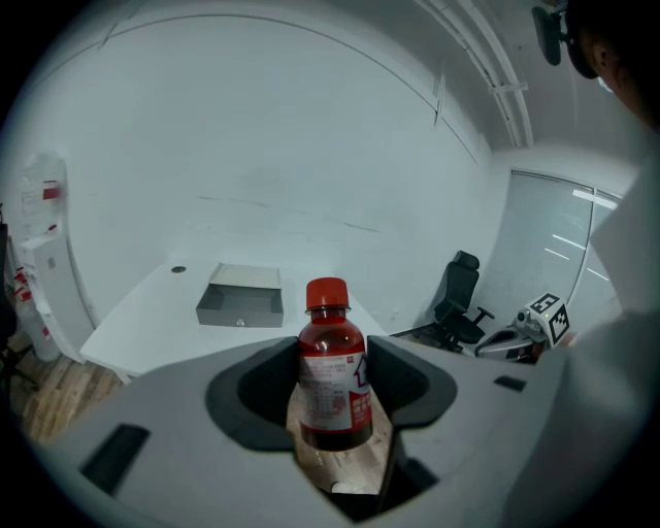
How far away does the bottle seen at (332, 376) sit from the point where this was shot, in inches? Somewhere near 2.9 in.
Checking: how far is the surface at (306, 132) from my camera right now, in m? It's about 0.556 m away.
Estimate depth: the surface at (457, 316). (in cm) The camera is 139.6 cm from the surface at (457, 316).
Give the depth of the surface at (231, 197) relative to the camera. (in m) The surface at (231, 197) sits about 0.553 m away.
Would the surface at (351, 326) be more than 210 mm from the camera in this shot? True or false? false
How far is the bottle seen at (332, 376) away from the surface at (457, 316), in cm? About 199.3 cm, straight-line.
